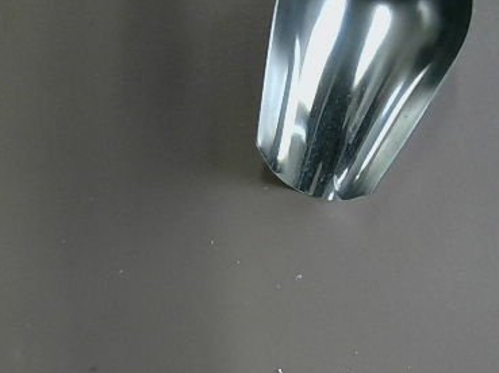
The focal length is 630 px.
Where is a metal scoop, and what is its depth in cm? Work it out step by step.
Location: (371, 29)
Endpoints: (268, 58), (438, 84)
Size in pixels = √((438 - 268)² + (84 - 58)²) = 172 px
True size ≈ 8.6 cm
Distance from the camera = focal length × true size / size in pixels = 630 × 8.6 / 172 = 31.5 cm
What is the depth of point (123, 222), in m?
0.35
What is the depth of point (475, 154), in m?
0.35
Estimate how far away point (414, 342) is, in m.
0.35
